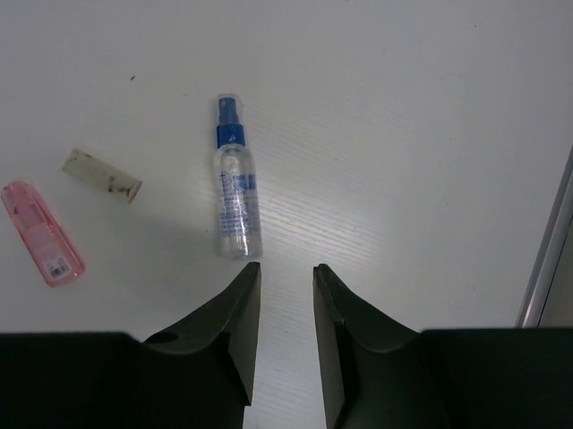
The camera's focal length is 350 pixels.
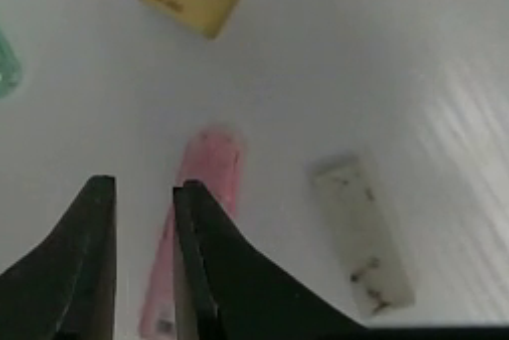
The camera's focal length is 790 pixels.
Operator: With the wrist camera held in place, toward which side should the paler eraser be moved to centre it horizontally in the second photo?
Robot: Left
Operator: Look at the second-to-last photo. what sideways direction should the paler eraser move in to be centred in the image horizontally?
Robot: Right
